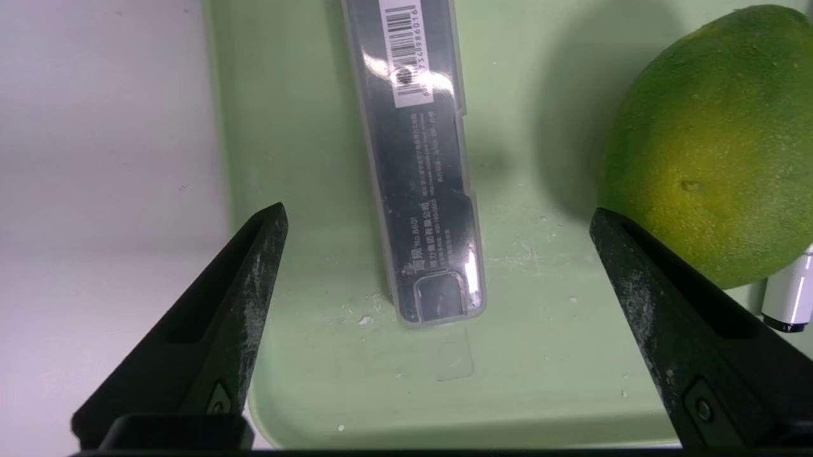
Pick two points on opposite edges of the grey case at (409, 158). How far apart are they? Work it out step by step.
Actual size ≈ 3.3 cm
Edges: (371, 164), (464, 152)
Size in pixels = √((464 − 371)² + (164 − 152)²) = 94 px
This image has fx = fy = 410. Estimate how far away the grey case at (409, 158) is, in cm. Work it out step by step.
Distance = focal length × actual size ÷ size in pixels = 410 × 3.3 ÷ 94 = 14.4 cm
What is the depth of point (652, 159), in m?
0.12
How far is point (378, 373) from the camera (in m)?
0.18
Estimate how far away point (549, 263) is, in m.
0.17
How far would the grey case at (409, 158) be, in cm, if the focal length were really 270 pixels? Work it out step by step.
Distance = focal length × actual size ÷ size in pixels = 270 × 3.3 ÷ 94 = 9.5 cm
